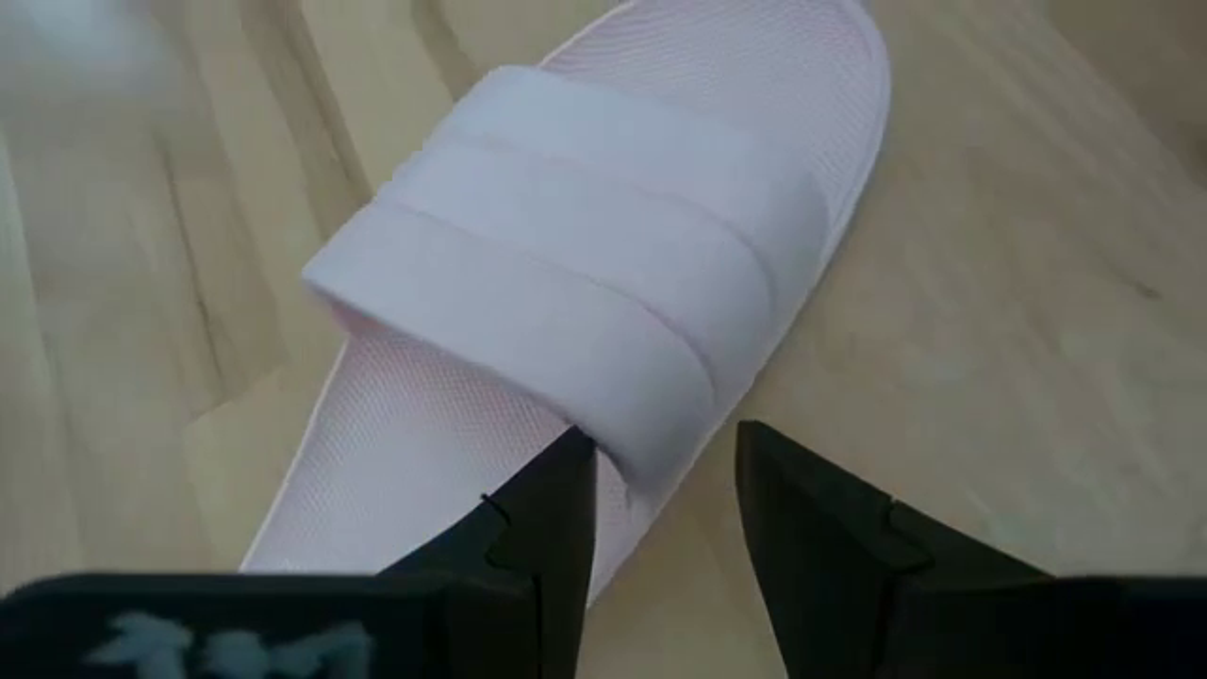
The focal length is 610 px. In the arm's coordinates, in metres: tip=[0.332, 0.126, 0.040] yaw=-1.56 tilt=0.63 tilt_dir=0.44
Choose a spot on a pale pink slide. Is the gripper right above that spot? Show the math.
Pale pink slide: pixel (568, 276)
Going straight down, the gripper lands at: (682, 450)
Offset right in the picture ≈ -0.023 m
Offset up in the picture ≈ 0.036 m
Picture right, in the arm's axes = (cos(yaw), sin(yaw)) = (cos(-1.56), sin(-1.56)) = (0.011, -1.000)
Picture up, in the arm's axes = (-sin(yaw), cos(yaw)) = (1.000, 0.011)
Move = offset right × picture right + offset up × picture up = -0.023 × (0.011, -1.000) + 0.036 × (1.000, 0.011) = (0.036, 0.023) m
Goal = tip + move = (0.332, 0.126) + (0.036, 0.023) = (0.368, 0.149) m
Distance to move = √(0.036² + 0.023²) = 0.043 m
Lined up (within 0.02 m)? 0.043 ≥ 0.02, so no
